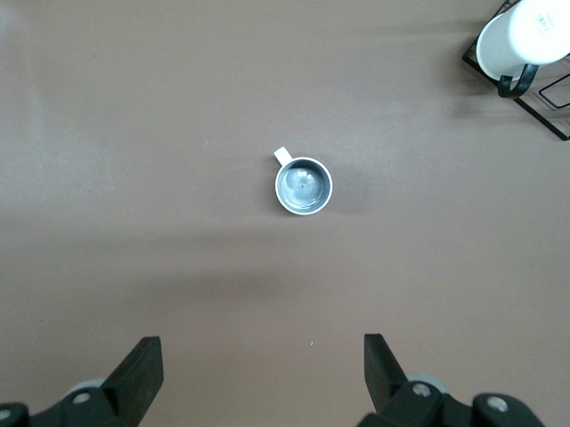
Q1. Tell me if the cup at 304,181 is further right than the fingers.
A1. yes

Q2. After going 0.8 m forward, am I still short of the cup at 304,181?
A2. no

